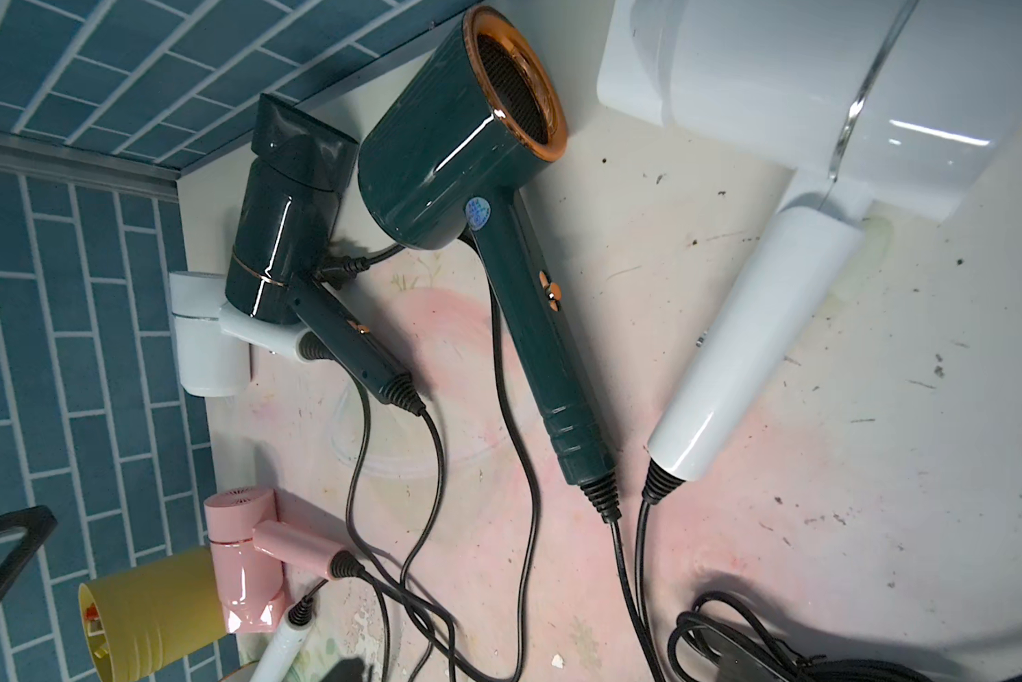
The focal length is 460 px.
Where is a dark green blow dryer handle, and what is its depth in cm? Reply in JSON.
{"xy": [507, 243], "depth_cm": 25.8}
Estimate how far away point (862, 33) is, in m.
0.149
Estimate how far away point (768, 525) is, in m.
0.237
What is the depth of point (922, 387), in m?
0.196
